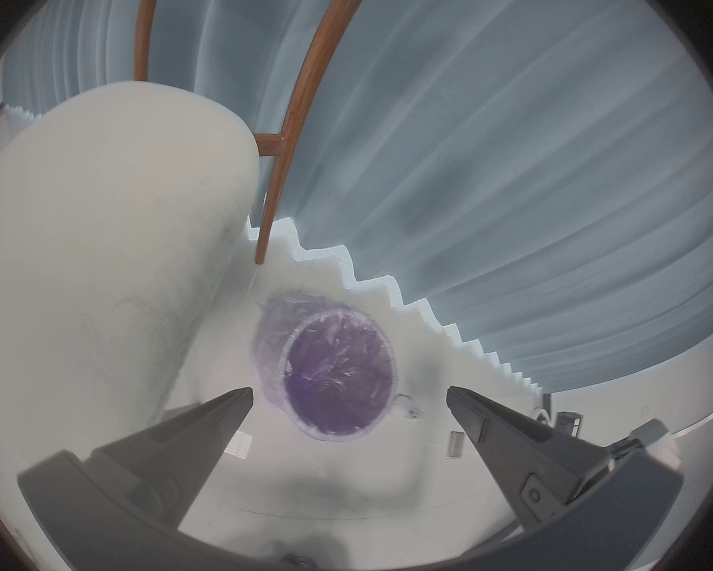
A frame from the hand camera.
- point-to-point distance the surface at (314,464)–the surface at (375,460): 20 centimetres
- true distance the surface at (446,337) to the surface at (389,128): 89 centimetres
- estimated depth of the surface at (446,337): 93 centimetres
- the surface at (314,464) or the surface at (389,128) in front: the surface at (389,128)
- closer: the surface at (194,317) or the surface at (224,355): the surface at (194,317)
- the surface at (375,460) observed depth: 52 centimetres
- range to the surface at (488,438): 6 centimetres
